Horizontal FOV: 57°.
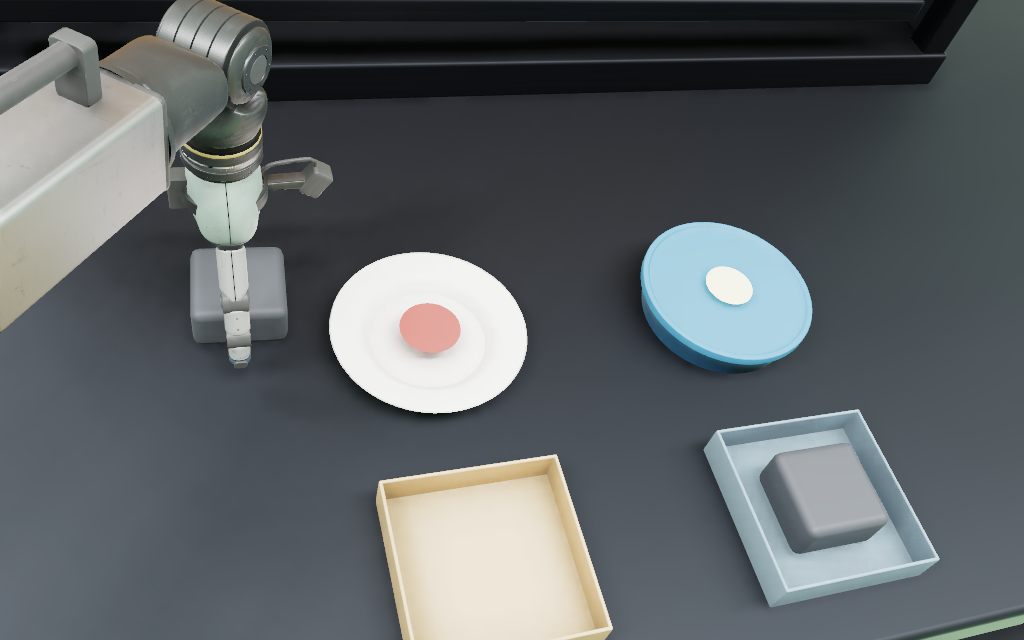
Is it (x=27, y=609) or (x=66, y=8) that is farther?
(x=66, y=8)

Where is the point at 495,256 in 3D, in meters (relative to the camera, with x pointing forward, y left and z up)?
(0.954, 0.017, 0.064)

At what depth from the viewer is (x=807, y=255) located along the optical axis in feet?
3.41

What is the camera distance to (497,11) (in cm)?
99.5

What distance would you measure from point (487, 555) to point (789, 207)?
57.0 cm

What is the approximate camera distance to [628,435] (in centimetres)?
85.3

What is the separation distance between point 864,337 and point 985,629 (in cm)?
29.9

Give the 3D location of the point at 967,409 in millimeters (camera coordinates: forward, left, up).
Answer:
(948, -457, -90)

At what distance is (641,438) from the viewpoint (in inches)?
33.60

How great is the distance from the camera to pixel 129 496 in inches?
28.83

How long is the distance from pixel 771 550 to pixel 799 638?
0.07m

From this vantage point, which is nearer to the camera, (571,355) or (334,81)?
(571,355)

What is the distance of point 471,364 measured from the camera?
2.827 feet

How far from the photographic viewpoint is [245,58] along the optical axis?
61.4cm

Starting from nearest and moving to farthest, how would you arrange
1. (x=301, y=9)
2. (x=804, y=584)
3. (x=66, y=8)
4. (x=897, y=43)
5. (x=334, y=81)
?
1. (x=804, y=584)
2. (x=66, y=8)
3. (x=301, y=9)
4. (x=334, y=81)
5. (x=897, y=43)

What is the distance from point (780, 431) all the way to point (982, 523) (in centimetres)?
20.5

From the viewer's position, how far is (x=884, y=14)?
114.5 cm

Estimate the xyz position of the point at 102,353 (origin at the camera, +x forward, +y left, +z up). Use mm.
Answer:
(803, 349, -29)

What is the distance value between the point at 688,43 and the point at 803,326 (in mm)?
424

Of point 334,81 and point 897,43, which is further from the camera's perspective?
point 897,43

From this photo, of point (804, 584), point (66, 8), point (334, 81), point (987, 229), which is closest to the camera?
point (804, 584)

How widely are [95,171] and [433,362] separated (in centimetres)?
40.1

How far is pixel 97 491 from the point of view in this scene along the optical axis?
0.73 metres
